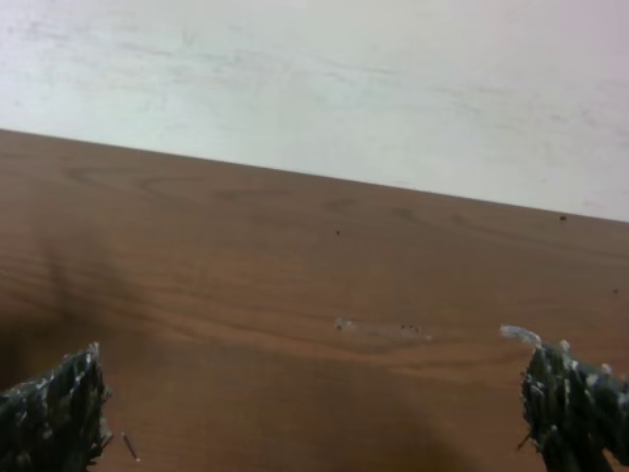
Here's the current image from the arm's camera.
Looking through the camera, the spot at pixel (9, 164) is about 51.5 cm away.
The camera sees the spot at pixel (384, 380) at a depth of 31.4 cm.
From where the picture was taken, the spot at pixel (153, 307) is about 34.2 cm away.
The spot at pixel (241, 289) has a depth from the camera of 37.7 cm.
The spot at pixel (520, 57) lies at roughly 53.9 cm from the camera.
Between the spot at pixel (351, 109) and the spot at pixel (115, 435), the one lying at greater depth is the spot at pixel (351, 109).
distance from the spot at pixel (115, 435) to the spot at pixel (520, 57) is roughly 58.9 cm
